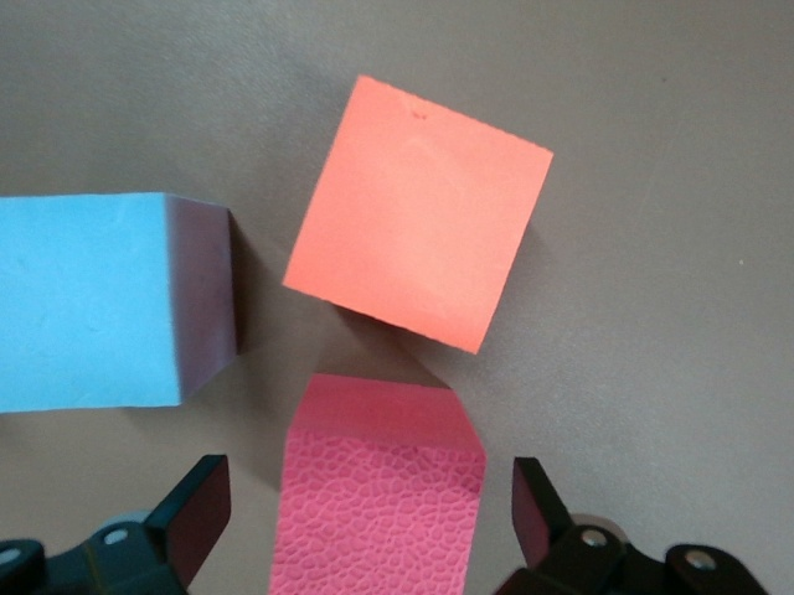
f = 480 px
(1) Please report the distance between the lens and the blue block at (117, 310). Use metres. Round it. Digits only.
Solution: 0.13
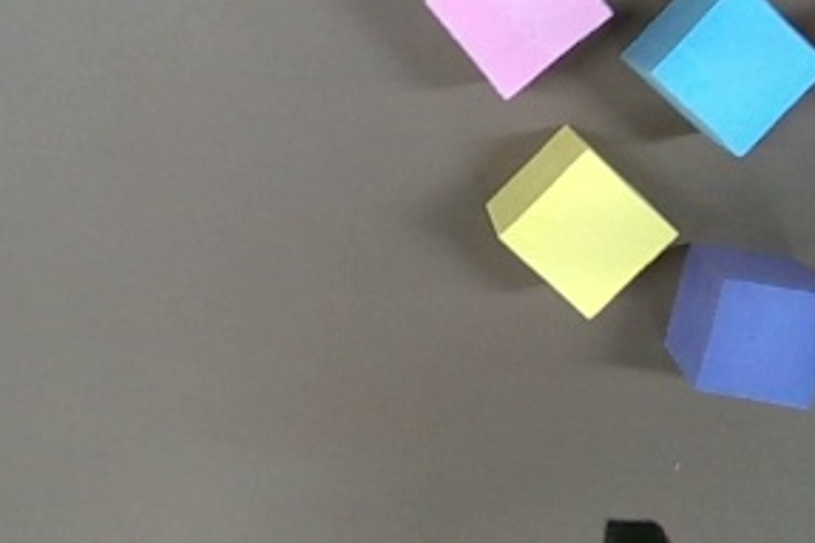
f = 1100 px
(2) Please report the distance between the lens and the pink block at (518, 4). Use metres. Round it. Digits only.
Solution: 0.50
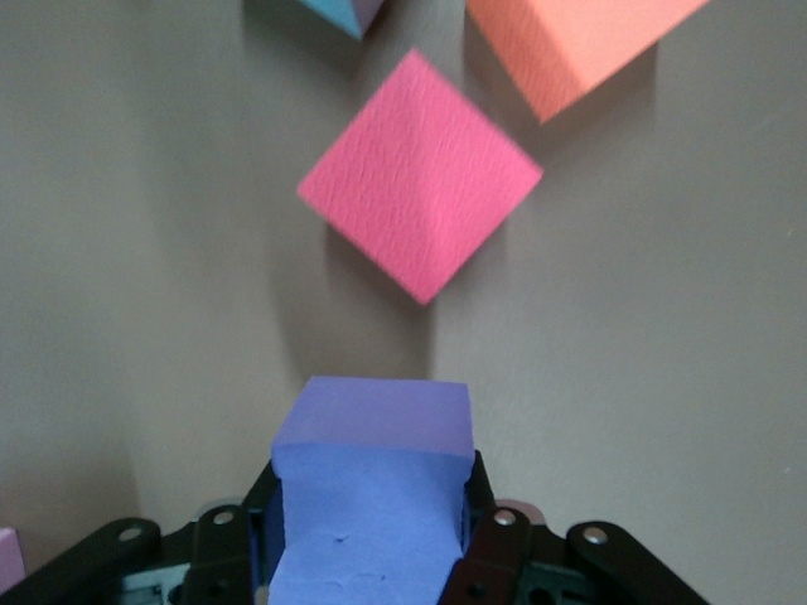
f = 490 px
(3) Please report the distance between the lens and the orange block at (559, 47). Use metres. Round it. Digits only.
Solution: 0.16
